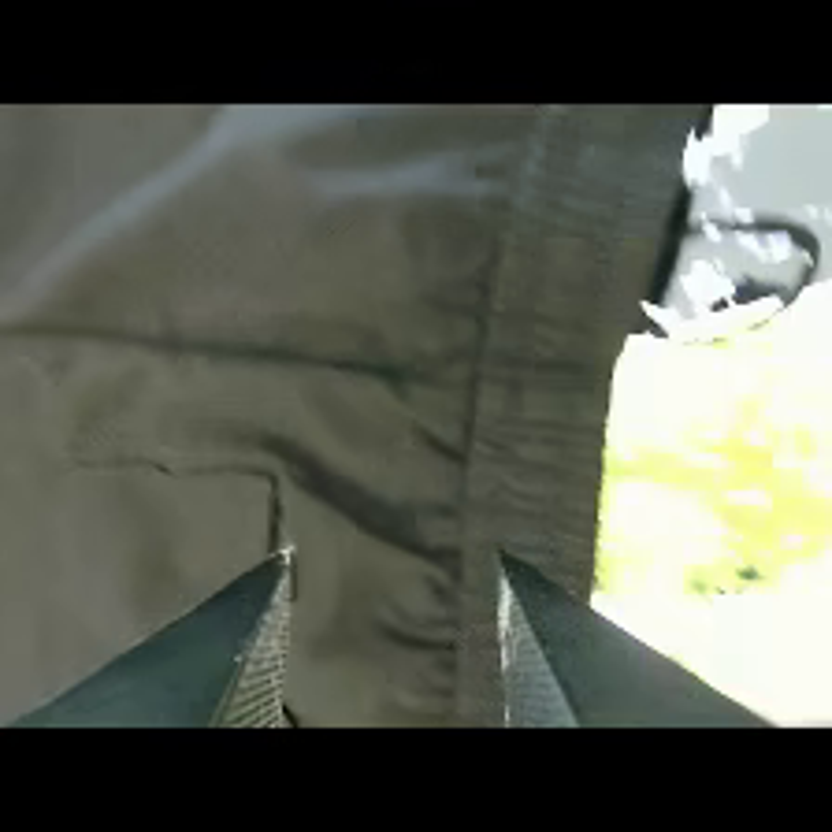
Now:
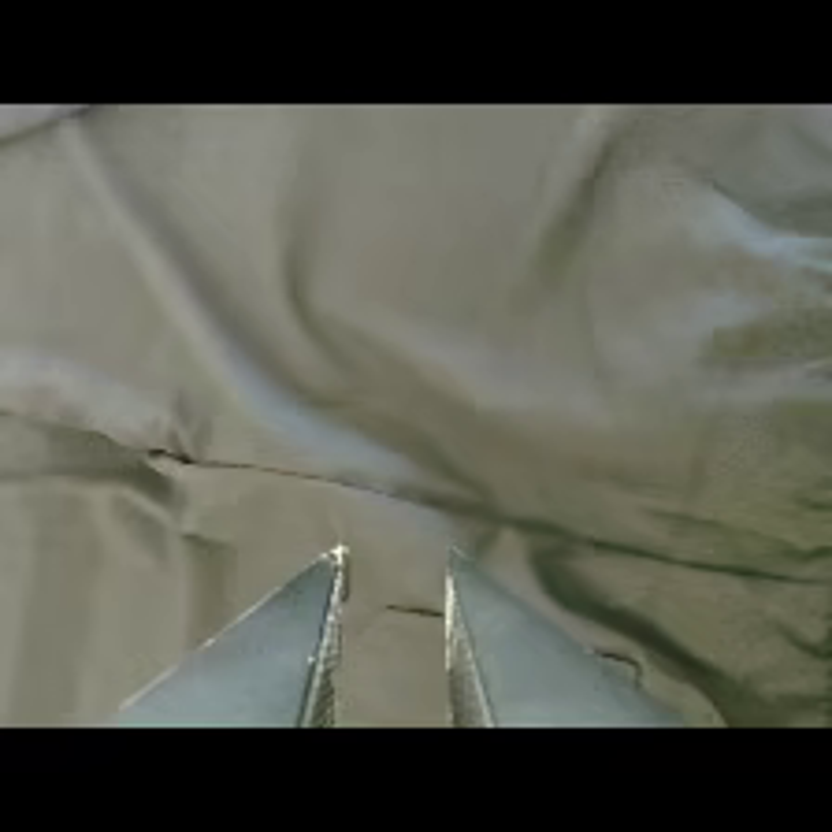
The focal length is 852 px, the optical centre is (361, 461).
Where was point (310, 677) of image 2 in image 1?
on the gripper
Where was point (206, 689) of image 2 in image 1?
on the gripper
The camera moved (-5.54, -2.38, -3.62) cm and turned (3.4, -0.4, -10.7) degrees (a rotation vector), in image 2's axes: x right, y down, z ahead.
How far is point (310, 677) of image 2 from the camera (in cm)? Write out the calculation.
Match in image 1: it moves with the camera, so can't triangulate
Depth by eye ~ 12.8 cm
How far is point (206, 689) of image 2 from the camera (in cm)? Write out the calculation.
Match in image 1: it moves with the camera, so can't triangulate
Depth by eye ~ 10.8 cm
